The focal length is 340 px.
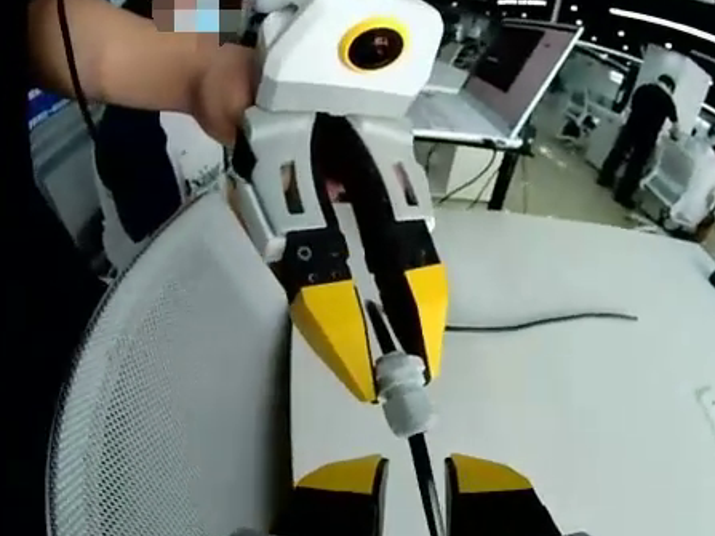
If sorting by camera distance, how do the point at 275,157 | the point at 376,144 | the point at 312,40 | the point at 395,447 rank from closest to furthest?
the point at 312,40 → the point at 275,157 → the point at 376,144 → the point at 395,447

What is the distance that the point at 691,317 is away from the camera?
420 millimetres

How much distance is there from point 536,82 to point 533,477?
0.56m

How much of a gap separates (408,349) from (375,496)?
0.07 metres

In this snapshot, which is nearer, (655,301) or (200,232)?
(200,232)

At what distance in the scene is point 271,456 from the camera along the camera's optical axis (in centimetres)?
26.9

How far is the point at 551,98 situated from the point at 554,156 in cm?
148.5

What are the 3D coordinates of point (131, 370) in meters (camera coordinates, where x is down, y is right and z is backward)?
(0.067, -0.163, -0.194)

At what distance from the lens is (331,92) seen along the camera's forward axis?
0.436 feet

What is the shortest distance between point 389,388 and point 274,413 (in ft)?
0.75

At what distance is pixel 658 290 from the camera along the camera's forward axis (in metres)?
0.47

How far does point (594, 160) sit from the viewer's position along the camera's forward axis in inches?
124.55

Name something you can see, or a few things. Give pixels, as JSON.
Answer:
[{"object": "cable", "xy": [427, 512]}]

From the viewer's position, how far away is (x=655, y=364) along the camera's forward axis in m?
0.34

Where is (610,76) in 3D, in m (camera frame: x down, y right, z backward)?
(-3.029, 3.603, -3.420)

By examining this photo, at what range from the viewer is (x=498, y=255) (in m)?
0.50

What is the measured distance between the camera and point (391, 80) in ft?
0.44
